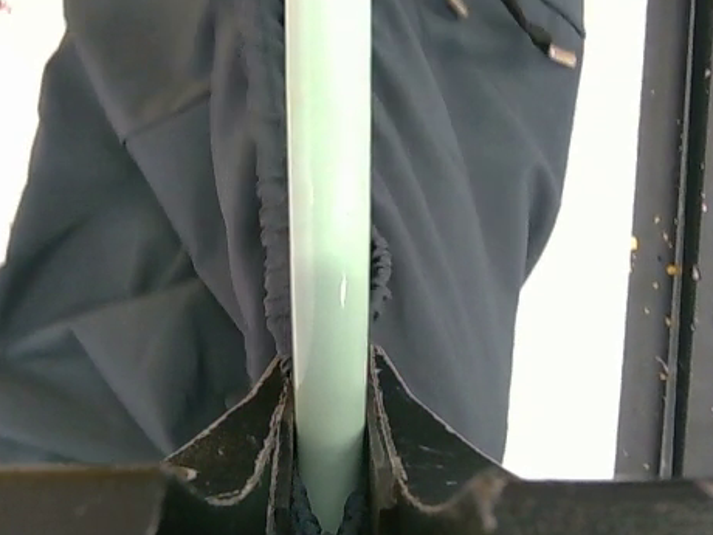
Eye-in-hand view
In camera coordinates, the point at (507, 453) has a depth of 289 millimetres.
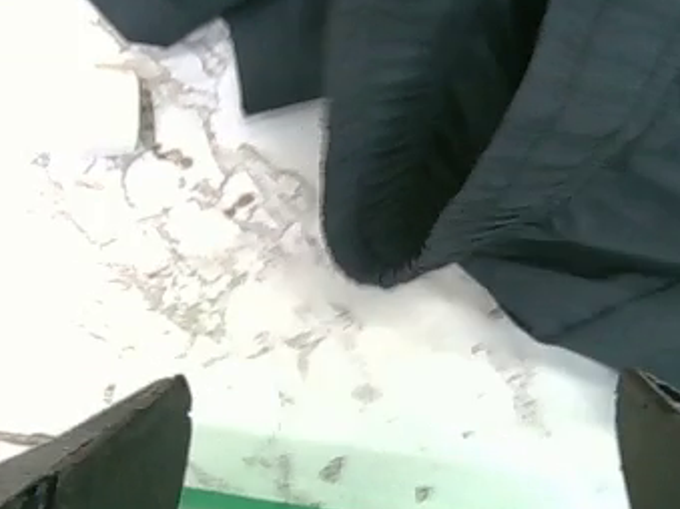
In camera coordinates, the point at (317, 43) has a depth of 266 millimetres.
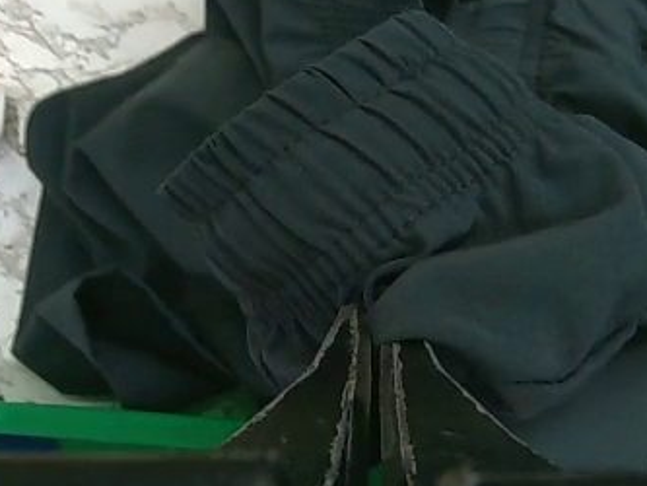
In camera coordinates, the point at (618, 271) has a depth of 164 millimetres.
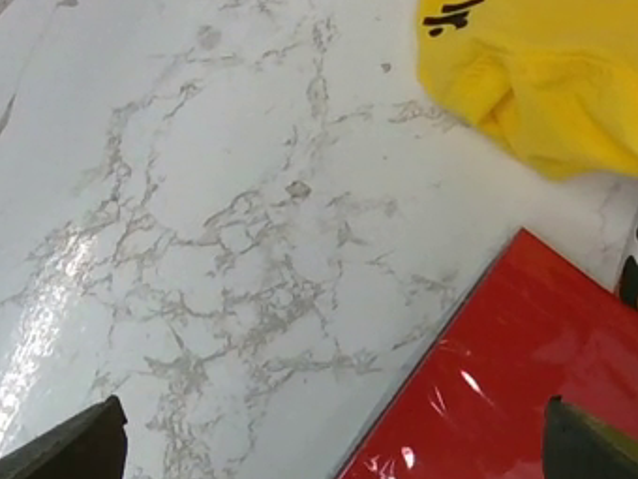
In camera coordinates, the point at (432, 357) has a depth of 361 millimetres.
